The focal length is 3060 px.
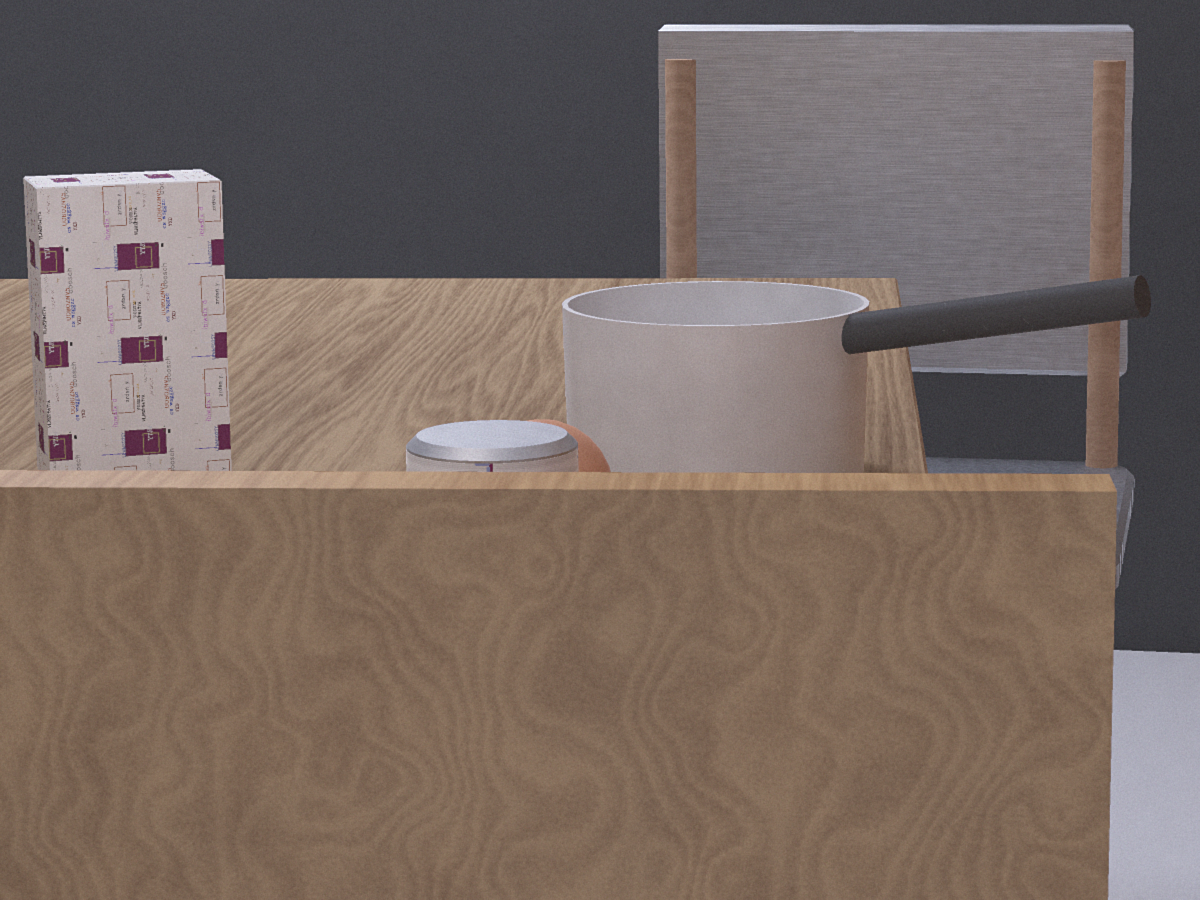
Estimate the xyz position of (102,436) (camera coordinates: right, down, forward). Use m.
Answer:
(-0.268, -0.007, 1.648)

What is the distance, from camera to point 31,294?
1.67 metres

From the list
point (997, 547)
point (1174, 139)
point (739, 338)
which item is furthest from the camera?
point (1174, 139)

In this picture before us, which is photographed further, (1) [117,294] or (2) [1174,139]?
(2) [1174,139]

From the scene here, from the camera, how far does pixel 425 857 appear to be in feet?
2.40

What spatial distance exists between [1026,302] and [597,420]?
0.24m

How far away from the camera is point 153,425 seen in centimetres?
165.5

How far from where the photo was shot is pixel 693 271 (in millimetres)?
2770

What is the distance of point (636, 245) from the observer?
12.833ft

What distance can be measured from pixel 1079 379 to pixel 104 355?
7.721 feet

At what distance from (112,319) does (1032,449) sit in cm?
236.2

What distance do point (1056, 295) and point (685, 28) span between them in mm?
1210

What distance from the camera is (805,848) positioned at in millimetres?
725

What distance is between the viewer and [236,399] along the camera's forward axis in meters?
1.95

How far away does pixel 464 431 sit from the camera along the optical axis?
3.873ft

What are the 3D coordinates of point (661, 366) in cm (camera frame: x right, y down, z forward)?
(3.3, -4.4, 162.0)

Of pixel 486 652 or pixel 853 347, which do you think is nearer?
pixel 486 652
